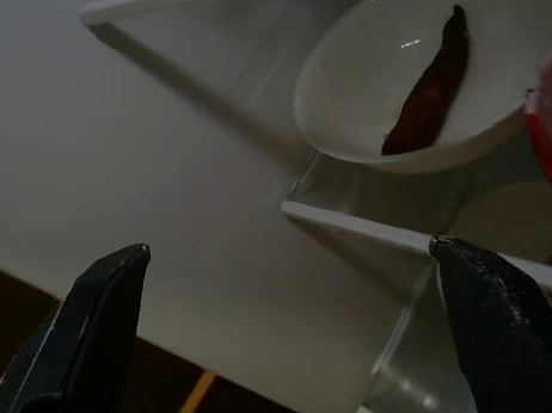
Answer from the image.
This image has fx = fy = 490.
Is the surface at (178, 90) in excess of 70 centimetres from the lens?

No

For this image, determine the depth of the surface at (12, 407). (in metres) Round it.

0.06 metres

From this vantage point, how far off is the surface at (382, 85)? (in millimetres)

378 millimetres

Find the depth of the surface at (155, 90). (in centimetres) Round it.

34 centimetres

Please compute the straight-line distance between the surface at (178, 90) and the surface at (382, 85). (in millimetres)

159 millimetres

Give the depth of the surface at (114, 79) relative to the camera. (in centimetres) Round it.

32 centimetres

